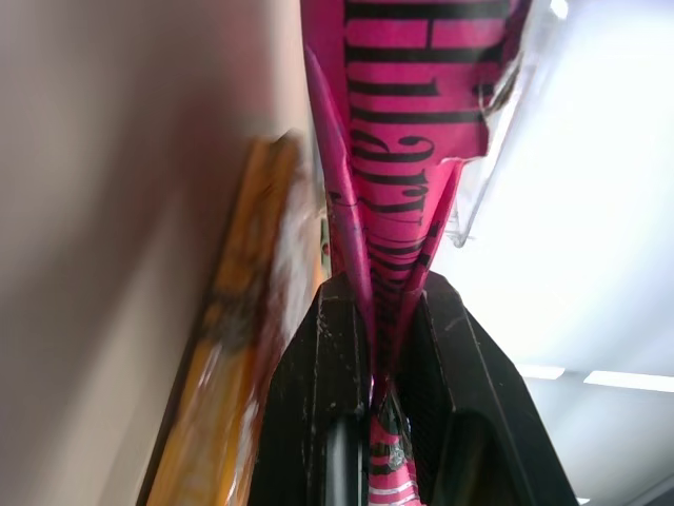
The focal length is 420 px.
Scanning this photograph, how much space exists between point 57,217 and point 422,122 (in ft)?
0.206

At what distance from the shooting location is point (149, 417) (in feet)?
0.317

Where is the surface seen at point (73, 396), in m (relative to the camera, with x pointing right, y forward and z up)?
(-0.050, 0.077, -0.027)

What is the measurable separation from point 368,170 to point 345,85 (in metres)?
0.012

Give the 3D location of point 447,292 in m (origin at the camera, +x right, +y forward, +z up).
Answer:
(0.019, 0.072, -0.006)

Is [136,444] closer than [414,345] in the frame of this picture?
No

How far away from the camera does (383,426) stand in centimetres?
8.0

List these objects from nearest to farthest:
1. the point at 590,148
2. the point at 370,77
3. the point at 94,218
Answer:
the point at 370,77
the point at 94,218
the point at 590,148

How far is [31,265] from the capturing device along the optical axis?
67 millimetres

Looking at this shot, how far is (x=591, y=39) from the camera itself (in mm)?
743

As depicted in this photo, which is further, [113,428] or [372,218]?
[113,428]

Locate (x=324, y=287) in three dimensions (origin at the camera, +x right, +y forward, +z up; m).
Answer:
(-0.002, 0.074, -0.006)

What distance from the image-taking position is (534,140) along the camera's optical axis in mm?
824

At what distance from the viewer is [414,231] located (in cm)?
6.4

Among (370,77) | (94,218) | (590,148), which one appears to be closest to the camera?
(370,77)

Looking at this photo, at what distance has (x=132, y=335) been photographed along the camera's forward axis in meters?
0.091

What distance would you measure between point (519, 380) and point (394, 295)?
23 millimetres

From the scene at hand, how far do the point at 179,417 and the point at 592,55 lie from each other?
0.920 meters

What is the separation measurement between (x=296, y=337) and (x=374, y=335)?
16 mm

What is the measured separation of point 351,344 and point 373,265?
0.045 ft

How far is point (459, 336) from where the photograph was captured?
64 millimetres

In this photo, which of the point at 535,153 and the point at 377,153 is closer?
the point at 377,153

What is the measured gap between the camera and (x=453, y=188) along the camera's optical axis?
0.062 meters
